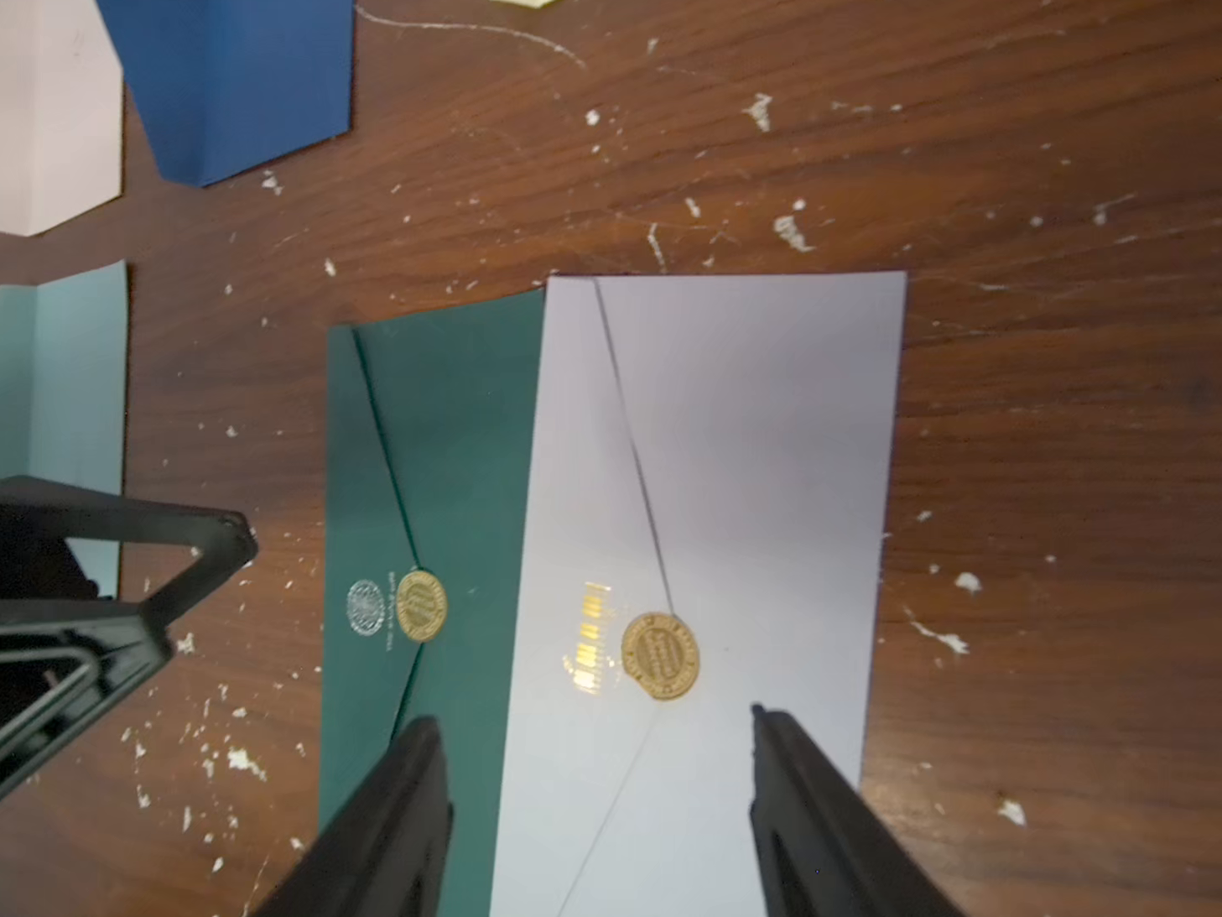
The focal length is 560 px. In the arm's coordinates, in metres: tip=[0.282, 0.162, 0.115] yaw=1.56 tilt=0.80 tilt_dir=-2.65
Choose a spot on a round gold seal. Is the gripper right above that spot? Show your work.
Round gold seal: pixel (657, 643)
Spot straight below the gripper: (713, 660)
Offset right in the image ≈ -0.018 m
Offset up in the image ≈ 0.004 m
Image right, in the arm's axes = (cos(yaw), sin(yaw)) = (cos(1.56), sin(1.56)) = (0.011, 1.000)
Image up, in the arm's axes = (-sin(yaw), cos(yaw)) = (-1.000, 0.011)
Move = offset right · image right + offset up · image up = -0.018 · (0.011, 1.000) + 0.004 · (-1.000, 0.011) = (-0.004, -0.018) m
Target = tip + move = (0.282, 0.162) + (-0.004, -0.018) = (0.278, 0.144) m
Distance to move = √((-0.004)² + (-0.018)²) = 0.018 m
Lined up (within 0.02 m)? 0.018 < 0.02, so yes
